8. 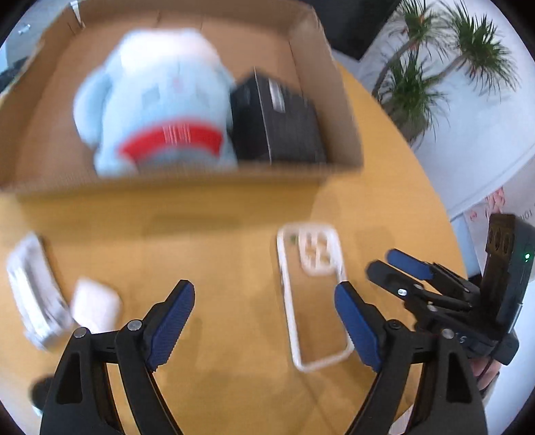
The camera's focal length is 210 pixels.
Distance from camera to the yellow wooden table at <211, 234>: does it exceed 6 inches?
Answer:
yes
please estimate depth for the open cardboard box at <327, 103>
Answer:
about 9.6 inches
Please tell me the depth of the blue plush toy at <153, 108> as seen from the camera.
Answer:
about 4.7 inches
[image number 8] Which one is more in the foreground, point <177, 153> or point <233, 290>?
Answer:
point <177, 153>
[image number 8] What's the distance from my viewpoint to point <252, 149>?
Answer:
about 6.7 inches
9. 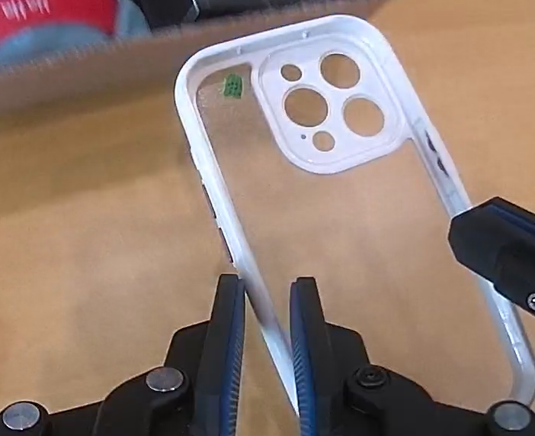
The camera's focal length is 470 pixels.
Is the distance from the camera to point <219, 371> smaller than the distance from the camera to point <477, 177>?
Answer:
yes
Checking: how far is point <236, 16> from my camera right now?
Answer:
about 7.9 inches
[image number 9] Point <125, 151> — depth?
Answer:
about 9.4 inches
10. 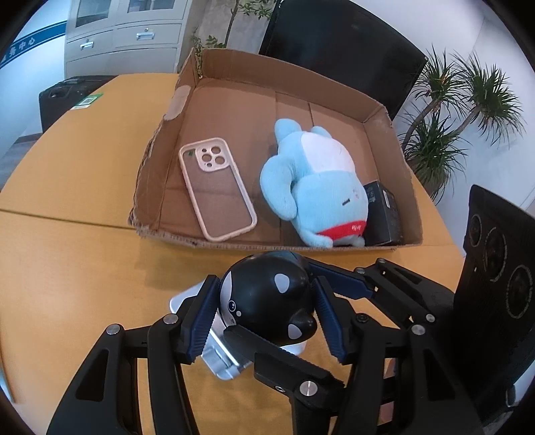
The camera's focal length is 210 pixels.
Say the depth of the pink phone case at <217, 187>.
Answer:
about 11.3 inches
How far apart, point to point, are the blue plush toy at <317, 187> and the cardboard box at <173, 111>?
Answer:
about 8.3 inches
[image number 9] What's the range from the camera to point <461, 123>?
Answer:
about 11.3 inches
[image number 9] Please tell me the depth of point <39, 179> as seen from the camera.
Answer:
about 8.9 inches
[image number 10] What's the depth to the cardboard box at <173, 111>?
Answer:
about 9.0 inches
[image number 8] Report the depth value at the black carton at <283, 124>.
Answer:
about 6.6 inches
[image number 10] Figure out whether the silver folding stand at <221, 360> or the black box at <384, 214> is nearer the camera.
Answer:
the silver folding stand
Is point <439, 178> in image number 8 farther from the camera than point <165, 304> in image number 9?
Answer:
yes
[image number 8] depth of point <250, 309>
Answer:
about 7.1 inches
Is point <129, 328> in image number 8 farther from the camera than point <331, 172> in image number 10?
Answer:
no
